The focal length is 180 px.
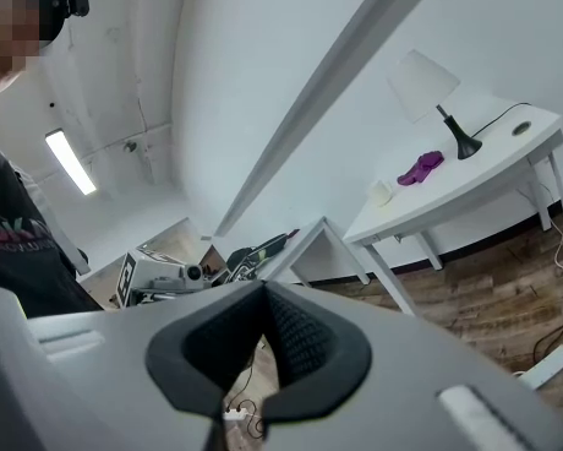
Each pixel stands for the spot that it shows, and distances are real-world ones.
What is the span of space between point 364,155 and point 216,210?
2228 mm

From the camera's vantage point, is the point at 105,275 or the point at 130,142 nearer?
the point at 130,142

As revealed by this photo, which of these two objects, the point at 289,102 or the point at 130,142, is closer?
the point at 289,102

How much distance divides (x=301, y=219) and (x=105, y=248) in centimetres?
340.2

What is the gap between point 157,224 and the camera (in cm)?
310.5

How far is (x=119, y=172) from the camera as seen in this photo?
2.376 meters

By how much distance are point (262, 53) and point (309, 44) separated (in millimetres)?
354

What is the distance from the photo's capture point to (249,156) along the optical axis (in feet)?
4.965

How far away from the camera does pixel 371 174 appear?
1097 mm

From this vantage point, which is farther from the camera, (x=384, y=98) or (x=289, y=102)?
(x=289, y=102)

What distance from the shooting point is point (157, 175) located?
308.1 cm

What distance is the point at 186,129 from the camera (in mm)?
1997

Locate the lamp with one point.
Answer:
[432, 90]

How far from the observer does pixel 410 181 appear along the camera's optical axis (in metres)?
0.645

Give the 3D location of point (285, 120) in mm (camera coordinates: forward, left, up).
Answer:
(1123, -39, 706)

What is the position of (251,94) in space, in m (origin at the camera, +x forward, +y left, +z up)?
(1.111, 0.208, 0.938)

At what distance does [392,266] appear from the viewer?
138.6 cm

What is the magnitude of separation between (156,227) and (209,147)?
221.1cm
